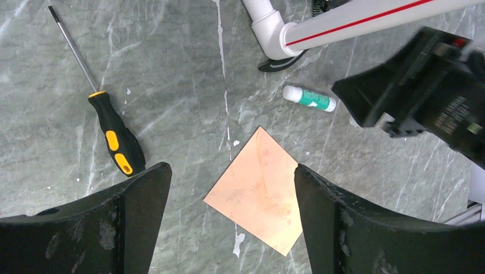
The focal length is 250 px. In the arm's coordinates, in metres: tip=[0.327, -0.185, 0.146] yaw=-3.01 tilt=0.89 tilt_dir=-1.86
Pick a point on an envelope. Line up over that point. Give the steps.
Envelope: at (251, 195)
Spot straight below the gripper: (181, 143)
Error right in the image ≈ 0.089 m
Error up in the image ≈ -0.071 m
Image right, in the arm's axes = (cos(yaw), sin(yaw)) = (cos(-3.01), sin(-3.01)) = (-0.991, -0.131)
Image up, in the arm's axes = (-sin(yaw), cos(yaw)) = (0.131, -0.991)
Move = error right × image right + error up × image up = 0.089 × (-0.991, -0.131) + (-0.071) × (0.131, -0.991) = (-0.098, 0.059) m
Target = tip + move = (0.327, -0.185) + (-0.098, 0.059) = (0.229, -0.126) m
Length of the move = √((-0.098)² + 0.059²) = 0.114 m
Lined up before the move (within 0.02 m)? 0.114 ≥ 0.02, so no
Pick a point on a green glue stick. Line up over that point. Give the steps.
Green glue stick: at (298, 95)
Spot straight below the gripper: (181, 143)
Error right in the image ≈ 0.138 m
Error up in the image ≈ 0.055 m
Image right, in the arm's axes = (cos(yaw), sin(yaw)) = (cos(-3.01), sin(-3.01)) = (-0.991, -0.131)
Image up, in the arm's axes = (-sin(yaw), cos(yaw)) = (0.131, -0.991)
Move = error right × image right + error up × image up = 0.138 × (-0.991, -0.131) + 0.055 × (0.131, -0.991) = (-0.130, -0.073) m
Target = tip + move = (0.327, -0.185) + (-0.130, -0.073) = (0.197, -0.258) m
Length of the move = √((-0.130)² + (-0.073)²) = 0.149 m
Lined up before the move (within 0.02 m)? 0.149 ≥ 0.02, so no
